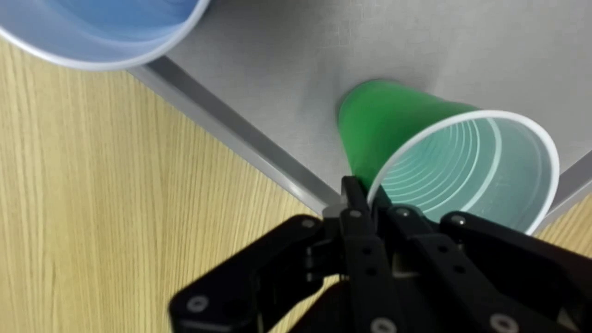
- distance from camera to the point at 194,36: 0.230 metres
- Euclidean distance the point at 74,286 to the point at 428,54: 0.360 metres
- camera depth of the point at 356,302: 0.078 metres
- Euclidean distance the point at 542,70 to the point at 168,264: 0.343 metres
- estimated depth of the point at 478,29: 0.238 metres
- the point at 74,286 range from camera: 0.310 metres
